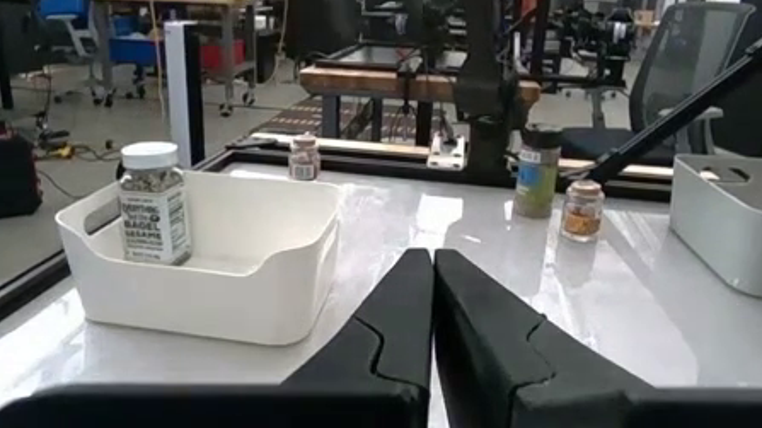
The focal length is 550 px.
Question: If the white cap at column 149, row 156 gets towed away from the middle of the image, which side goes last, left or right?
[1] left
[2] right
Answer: [2] right

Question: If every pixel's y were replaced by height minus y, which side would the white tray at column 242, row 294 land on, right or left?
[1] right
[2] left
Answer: [2] left

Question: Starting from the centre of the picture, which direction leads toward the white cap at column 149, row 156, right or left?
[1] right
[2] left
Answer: [2] left

